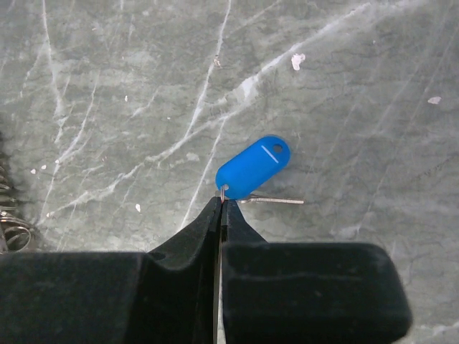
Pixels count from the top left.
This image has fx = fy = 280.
For the thin blue-headed key @ [263, 159], is its width over 5 cm? Answer yes or no.
=> No
How long is the thin blue-headed key @ [263, 159] from one end to the other (cm)?
=> 4.3 cm end to end.
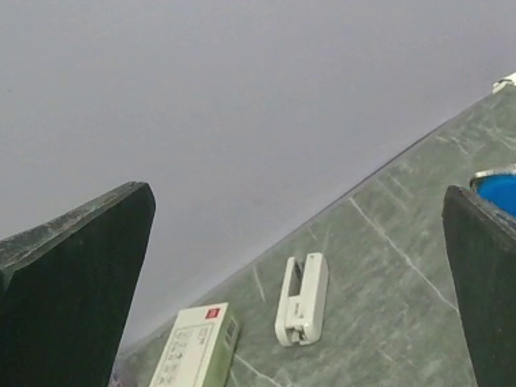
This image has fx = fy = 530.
For the small white clip-like block @ [298, 314], is its width over 6 cm? Answer yes or no.
=> No
